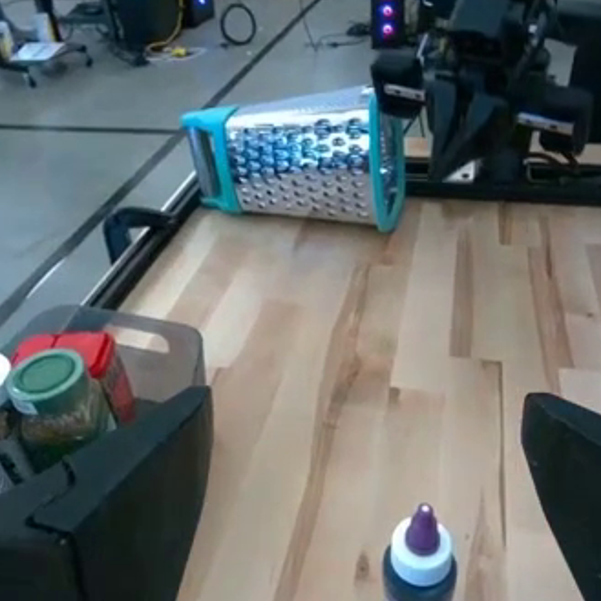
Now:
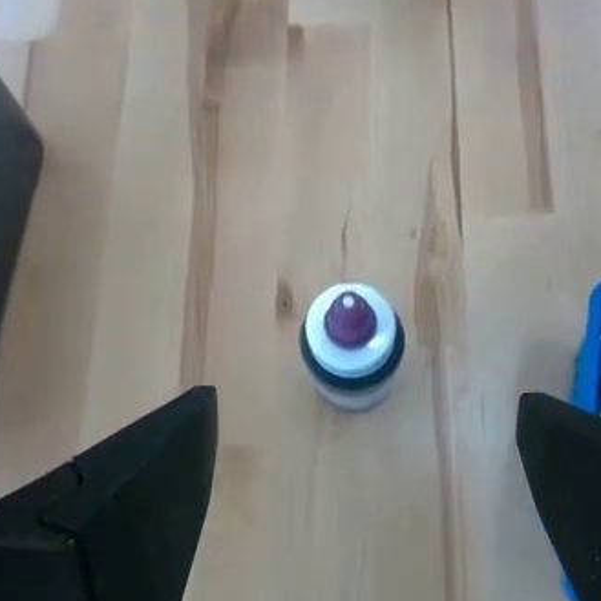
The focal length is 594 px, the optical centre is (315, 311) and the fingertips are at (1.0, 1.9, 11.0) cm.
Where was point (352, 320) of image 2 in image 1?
[425, 526]
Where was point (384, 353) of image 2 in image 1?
[444, 566]
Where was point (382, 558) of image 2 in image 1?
out of view
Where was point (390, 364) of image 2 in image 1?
[446, 583]
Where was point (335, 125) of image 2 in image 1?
[415, 452]
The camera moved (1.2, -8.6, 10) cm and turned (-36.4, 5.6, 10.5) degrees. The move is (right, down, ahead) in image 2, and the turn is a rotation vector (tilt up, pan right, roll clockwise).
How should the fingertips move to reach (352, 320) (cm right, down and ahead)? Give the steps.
In image 1: (425, 526)
Lens distortion: small
With the camera's turn undone = (425, 526) rotated by (36.4, -5.6, -10.5) degrees = (365, 119)
Shift in y = 119 - 320 = -201 px
Pixels from centre = 119 - 311 = -192 px
Depth = (focal length * move down - pixels from centre * move ahead) / shift = (594 * (-8.6) - (-192) * 10) / (-201) = (-5108.4 - (-1920)) / (-201) = -3188.4 / (-201) = 15.9 cm
Right of the camera = (x - centre x) * depth / focal length = (352 - 315) * 15.9 / 594 = 1.0 cm
Down from the camera = (y - centre y) * depth / focal length = (320 - 311) * 15.9 / 594 = 0.2 cm
Offset = (right, down, depth) - fingertips = (1.0, 0.2, 15.9) - (1.0, 1.9, 11.0) = (0.0, -1.7, 4.9) cm
If I closed now, would that point be between the fingertips? no
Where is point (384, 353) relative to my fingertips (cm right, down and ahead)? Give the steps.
In image 1: (444, 566)
Lens distortion: small
With the camera's turn undone = (444, 566) rotated by (36.4, -5.6, -10.5) degrees = (385, 152)
Shift in y = 152 - 353 = -201 px
Pixels from centre = 152 - 311 = -159 px
Depth = (focal length * move down - pixels from centre * move ahead) / shift = (594 * (-8.6) - (-159) * 10) / (-201) = (-5108.4 - (-1590)) / (-201) = -3518.4 / (-201) = 17.5 cm
Right of the camera = (x - centre x) * depth / focal length = (384 - 315) * 17.5 / 594 = 2.0 cm
Down from the camera = (y - centre y) * depth / focal length = (353 - 311) * 17.5 / 594 = 1.2 cm
Offset = (right, down, depth) - fingertips = (2.0, 1.2, 17.5) - (1.0, 1.9, 11.0) = (1.0, -0.7, 6.5) cm
If I closed now, would that point be between the fingertips? no
